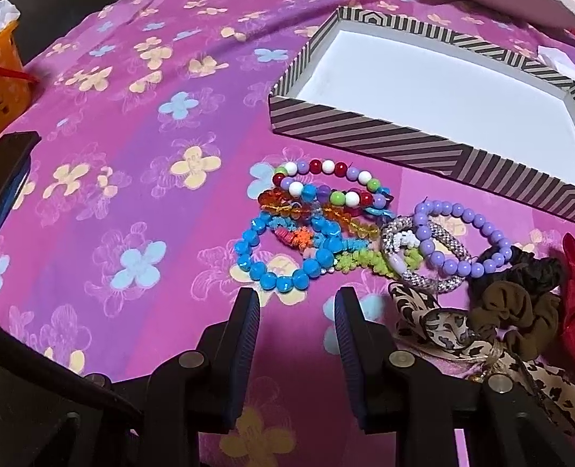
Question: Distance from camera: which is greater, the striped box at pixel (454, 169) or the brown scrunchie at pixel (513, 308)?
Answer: The striped box

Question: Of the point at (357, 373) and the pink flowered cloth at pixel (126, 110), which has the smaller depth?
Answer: The point at (357, 373)

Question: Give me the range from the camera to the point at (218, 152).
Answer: About 25.1 cm

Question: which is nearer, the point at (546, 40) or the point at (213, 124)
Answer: The point at (213, 124)

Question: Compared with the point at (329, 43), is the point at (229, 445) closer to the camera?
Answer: Yes

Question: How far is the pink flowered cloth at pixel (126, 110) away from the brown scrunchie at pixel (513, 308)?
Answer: About 35.8 cm

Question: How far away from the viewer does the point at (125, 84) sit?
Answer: About 30.7 cm

